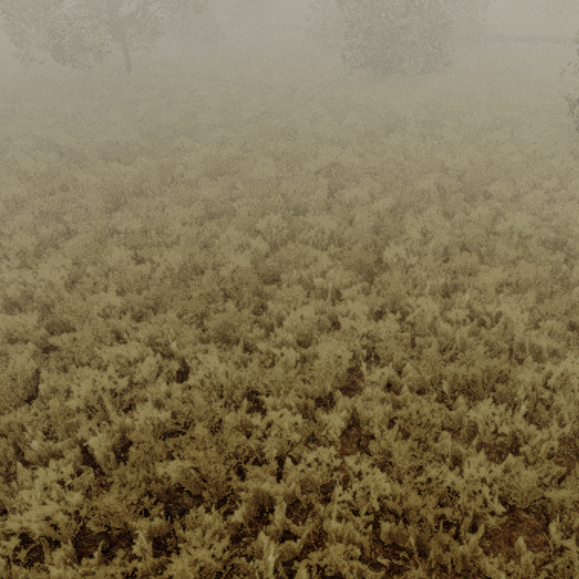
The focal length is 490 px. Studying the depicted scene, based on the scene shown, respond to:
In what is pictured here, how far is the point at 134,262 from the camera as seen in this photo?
9.19m

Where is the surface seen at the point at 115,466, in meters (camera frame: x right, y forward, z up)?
(-1.84, 5.62, -1.93)

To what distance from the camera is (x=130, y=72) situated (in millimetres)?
27896

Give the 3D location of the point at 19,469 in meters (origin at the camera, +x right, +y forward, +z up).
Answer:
(-2.77, 5.55, -1.89)

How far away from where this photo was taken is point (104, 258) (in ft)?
31.5

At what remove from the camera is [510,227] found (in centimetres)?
889

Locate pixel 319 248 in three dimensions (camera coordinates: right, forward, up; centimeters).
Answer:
(63, 960, 79)

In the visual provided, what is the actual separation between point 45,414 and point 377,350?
4011 millimetres

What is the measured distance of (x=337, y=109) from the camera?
62.2 feet

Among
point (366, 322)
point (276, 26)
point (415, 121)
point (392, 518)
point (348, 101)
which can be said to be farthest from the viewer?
point (276, 26)

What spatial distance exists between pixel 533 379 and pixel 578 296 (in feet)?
7.91

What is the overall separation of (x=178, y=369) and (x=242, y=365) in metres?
1.20

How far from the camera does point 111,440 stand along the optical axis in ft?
19.3

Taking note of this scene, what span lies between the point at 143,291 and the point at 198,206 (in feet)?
9.61

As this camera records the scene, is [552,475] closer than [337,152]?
Yes

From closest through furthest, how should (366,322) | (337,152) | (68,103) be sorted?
(366,322)
(337,152)
(68,103)

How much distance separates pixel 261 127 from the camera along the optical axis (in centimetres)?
1602

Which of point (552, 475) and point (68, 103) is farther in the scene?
point (68, 103)

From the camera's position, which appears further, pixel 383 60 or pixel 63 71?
pixel 63 71

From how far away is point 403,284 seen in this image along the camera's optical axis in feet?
26.1

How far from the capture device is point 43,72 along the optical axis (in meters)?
31.1

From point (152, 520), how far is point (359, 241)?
5.76 meters

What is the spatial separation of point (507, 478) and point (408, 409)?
1225 mm
